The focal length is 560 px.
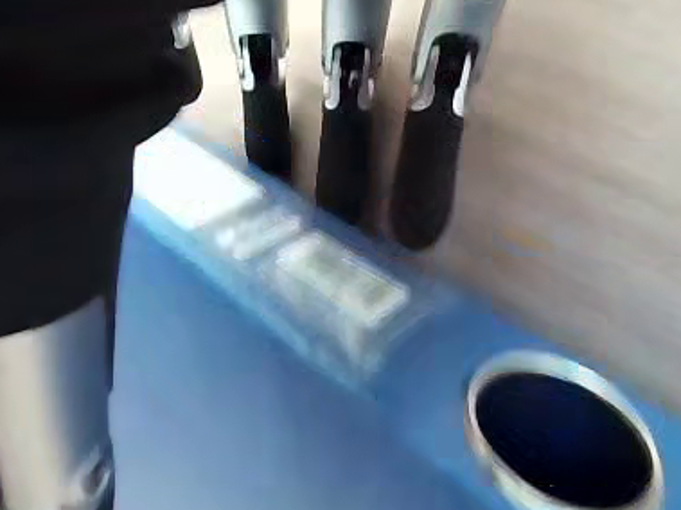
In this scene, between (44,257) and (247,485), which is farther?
(247,485)

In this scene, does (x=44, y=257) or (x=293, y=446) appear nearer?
(x=44, y=257)

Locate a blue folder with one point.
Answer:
(406, 480)

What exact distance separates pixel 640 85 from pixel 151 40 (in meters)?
0.110

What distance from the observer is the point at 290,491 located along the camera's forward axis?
0.115 meters

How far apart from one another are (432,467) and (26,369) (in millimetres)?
57

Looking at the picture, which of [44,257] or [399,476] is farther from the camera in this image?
[399,476]

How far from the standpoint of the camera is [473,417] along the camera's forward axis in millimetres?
92

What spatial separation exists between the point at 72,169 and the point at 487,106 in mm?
115

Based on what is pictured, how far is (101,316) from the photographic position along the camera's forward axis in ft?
0.225

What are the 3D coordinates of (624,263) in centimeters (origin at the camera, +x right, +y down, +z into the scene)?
(5.9, 0.2, 13.5)

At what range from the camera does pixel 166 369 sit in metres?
0.128

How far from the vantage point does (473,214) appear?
15.1cm

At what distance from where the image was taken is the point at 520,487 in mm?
83

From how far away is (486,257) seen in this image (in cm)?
15.0

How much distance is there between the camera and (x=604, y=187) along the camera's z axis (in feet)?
0.444

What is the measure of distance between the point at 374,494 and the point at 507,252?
0.073 metres

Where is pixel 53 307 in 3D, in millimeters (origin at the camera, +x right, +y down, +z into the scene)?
(-33, 6, 61)
